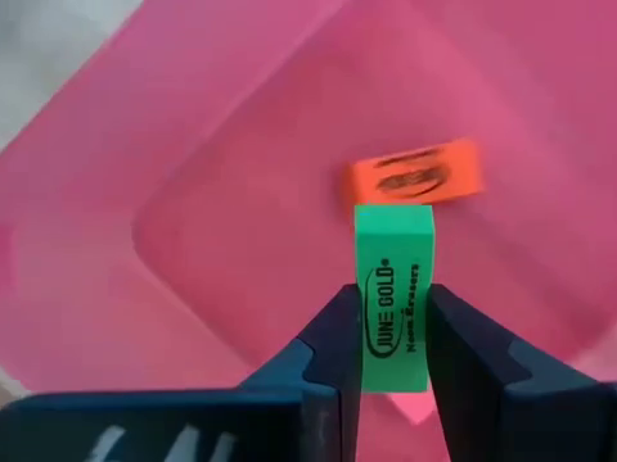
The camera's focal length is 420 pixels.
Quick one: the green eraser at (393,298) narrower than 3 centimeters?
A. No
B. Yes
B. Yes
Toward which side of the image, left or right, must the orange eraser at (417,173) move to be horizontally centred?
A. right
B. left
B. left
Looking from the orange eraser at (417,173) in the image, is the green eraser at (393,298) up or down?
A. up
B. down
B. down
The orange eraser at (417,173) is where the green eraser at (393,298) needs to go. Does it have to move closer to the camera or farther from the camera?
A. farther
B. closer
A. farther
